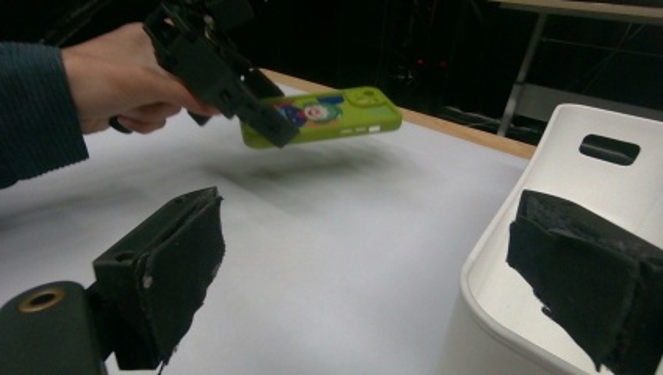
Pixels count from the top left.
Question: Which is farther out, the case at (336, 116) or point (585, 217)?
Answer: My answer is the case at (336, 116).

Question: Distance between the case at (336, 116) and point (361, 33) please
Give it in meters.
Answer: Roughly 1.35 m.

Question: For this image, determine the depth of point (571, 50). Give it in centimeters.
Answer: The depth is 153 cm.

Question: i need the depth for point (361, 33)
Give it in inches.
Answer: 60 in.

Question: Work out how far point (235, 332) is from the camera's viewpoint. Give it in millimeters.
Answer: Roughly 207 mm.

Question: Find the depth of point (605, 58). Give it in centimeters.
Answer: 151 cm from the camera.

